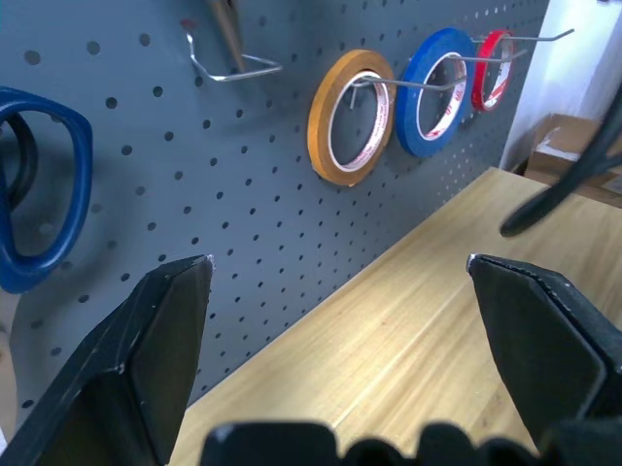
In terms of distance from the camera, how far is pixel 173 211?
231 mm

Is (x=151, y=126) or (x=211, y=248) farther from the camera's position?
(x=211, y=248)

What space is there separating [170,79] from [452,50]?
0.913 feet

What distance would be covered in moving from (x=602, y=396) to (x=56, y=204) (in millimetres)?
207

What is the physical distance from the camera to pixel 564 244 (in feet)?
1.582

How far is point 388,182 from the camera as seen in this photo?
40.6cm

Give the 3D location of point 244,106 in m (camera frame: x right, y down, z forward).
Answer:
(-0.041, -0.079, 0.235)

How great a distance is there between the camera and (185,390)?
0.270ft

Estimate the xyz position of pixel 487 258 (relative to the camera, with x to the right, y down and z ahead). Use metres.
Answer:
(0.046, 0.006, 0.100)

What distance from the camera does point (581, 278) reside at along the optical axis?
0.436 meters

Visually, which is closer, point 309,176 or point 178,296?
point 178,296

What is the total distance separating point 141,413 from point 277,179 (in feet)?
0.758

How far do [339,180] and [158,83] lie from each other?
17.2 cm

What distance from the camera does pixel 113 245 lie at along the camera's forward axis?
21.1 cm

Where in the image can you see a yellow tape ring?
[348,116]

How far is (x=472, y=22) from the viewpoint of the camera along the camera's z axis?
38.7 centimetres

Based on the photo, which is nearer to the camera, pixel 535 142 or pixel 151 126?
pixel 151 126

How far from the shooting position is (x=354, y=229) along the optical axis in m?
0.398
